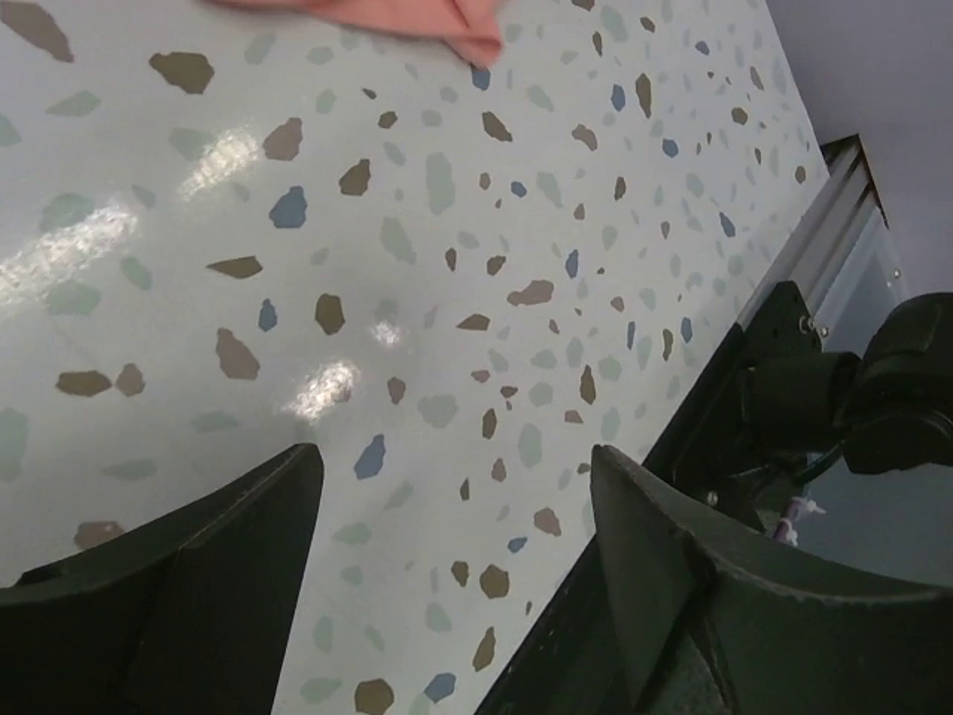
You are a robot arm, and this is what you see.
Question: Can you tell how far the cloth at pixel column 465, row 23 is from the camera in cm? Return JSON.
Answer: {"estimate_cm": 27.2}

